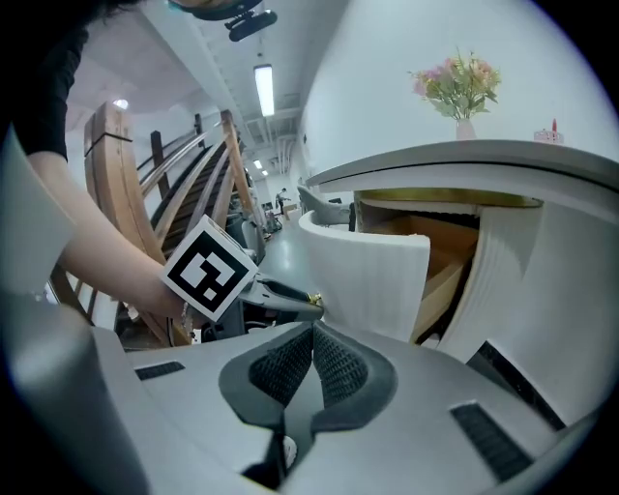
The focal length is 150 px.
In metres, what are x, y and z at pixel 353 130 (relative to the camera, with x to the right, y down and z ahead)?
(0.367, -1.040, 1.085)

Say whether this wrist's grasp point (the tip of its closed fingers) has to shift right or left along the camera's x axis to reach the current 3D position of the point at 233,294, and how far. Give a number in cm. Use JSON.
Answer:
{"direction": "left", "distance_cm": 6.8}

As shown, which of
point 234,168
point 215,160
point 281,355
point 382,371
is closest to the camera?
point 382,371

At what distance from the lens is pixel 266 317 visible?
0.548 ft

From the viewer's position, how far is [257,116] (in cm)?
255.4

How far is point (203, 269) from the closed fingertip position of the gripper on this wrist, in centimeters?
9.6

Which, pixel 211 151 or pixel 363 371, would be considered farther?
pixel 211 151

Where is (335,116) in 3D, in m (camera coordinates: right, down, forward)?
(0.250, -1.428, 1.293)

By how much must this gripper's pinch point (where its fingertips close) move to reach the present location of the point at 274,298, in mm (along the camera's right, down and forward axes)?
(-40, 11, 68)

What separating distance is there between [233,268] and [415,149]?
16.8 centimetres

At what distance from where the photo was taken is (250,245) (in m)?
1.928

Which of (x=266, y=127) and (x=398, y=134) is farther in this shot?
(x=266, y=127)

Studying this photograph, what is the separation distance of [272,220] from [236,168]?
2082mm

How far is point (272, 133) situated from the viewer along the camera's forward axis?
137.61 inches

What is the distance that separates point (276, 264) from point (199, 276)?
194.0 centimetres

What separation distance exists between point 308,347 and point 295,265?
177.2 cm

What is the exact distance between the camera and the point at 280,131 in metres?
3.522

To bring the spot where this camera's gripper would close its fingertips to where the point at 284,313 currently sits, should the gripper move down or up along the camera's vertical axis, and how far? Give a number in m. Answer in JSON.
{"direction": "down", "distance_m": 0.030}

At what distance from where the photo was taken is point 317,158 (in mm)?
2453

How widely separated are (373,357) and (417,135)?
0.937 meters

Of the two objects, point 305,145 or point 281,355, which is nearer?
point 281,355

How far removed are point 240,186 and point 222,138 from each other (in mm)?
838

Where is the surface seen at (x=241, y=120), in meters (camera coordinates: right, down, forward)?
(-1.530, -2.731, 2.413)

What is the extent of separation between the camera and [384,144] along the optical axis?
2.657 ft

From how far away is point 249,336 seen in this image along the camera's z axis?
74 millimetres

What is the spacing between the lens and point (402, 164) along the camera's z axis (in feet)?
0.280

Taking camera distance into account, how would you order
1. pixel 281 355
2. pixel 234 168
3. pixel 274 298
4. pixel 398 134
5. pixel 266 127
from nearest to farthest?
pixel 281 355
pixel 274 298
pixel 398 134
pixel 234 168
pixel 266 127
